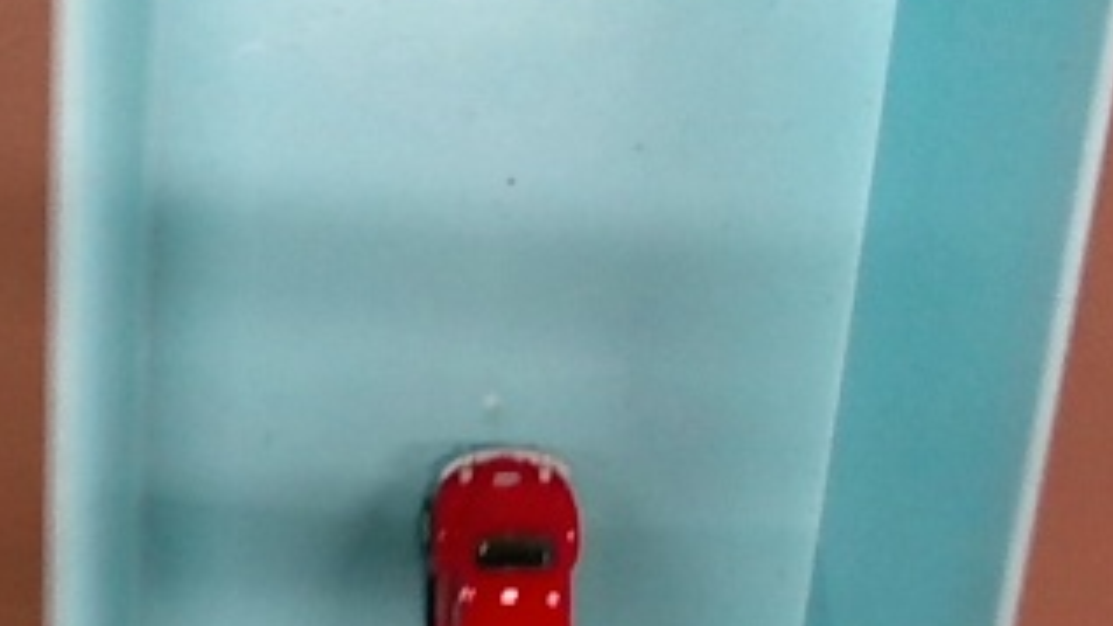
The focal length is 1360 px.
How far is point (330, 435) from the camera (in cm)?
42.4
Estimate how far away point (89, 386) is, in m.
0.343
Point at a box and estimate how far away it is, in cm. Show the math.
Location: (999, 379)
Edge pixels: (49, 427), (1046, 442)
Apparent size = sqrt((1046 - 49)^2 + (442 - 427)^2) = 997 px
Physical size: about 24.4 cm
Depth = focal length * physical size / apparent size = 1360 * 24.4 / 997 = 33.3 cm
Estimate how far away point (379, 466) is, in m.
0.427
